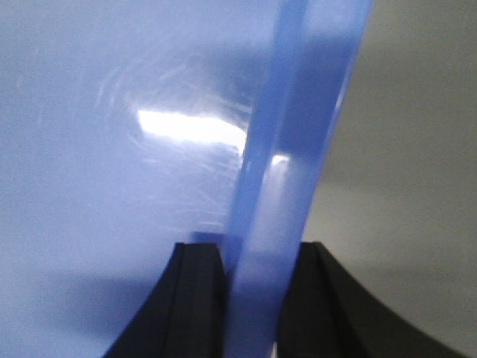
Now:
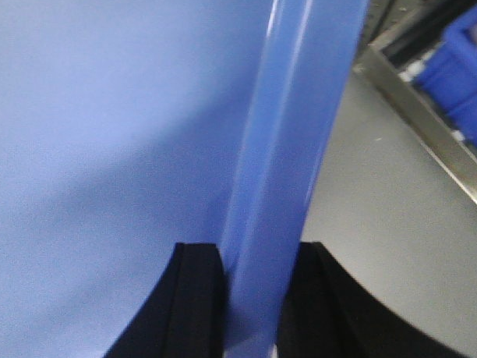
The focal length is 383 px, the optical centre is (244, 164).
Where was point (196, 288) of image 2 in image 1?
[196, 289]
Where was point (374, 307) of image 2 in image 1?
on the gripper
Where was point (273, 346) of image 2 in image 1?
[274, 345]
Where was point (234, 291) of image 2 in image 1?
[234, 291]
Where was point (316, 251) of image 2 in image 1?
on the gripper
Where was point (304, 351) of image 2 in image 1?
on the gripper
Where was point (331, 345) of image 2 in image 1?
on the gripper
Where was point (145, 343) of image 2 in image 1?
on the gripper
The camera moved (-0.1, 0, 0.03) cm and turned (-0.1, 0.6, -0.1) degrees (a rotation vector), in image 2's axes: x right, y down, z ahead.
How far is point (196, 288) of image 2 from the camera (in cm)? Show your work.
In image 1: (196, 289)
Lens distortion: small
Without the rotation = (196, 289) rotated by (0.1, -0.6, 0.1) degrees = (192, 288)
Disparity in x = 192 - 196 = -4 px, too small to triangulate
Depth ≈ 8.7 cm
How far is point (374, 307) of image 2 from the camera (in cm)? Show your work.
In image 1: it moves with the camera, so can't triangulate
Depth ≈ 7.8 cm
